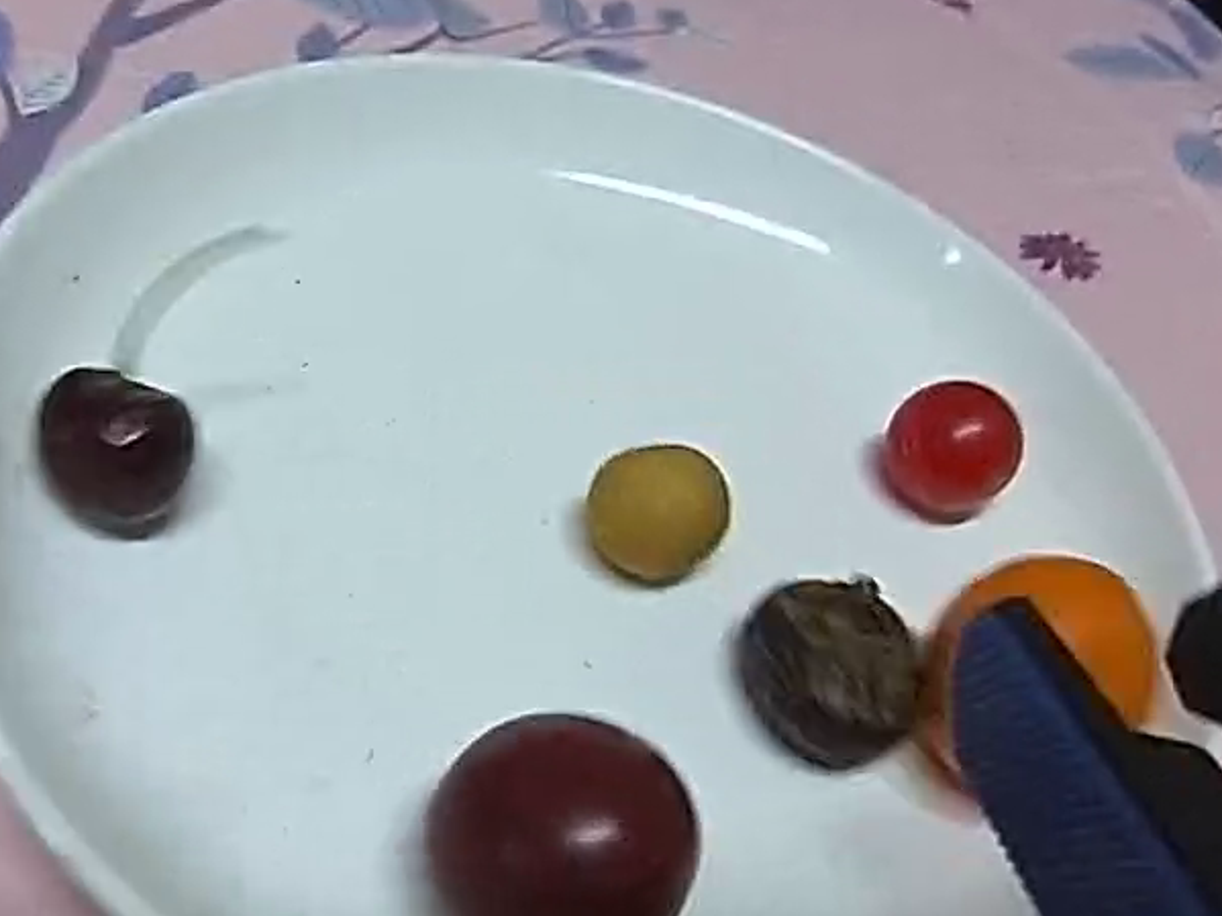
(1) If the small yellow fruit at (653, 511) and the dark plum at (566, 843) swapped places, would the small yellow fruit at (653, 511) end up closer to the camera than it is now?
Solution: yes
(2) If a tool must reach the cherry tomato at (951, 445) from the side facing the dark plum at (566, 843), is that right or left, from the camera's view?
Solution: left
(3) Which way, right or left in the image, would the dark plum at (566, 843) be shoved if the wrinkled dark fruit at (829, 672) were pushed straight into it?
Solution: left
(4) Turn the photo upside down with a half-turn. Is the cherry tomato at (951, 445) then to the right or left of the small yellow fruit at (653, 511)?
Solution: left
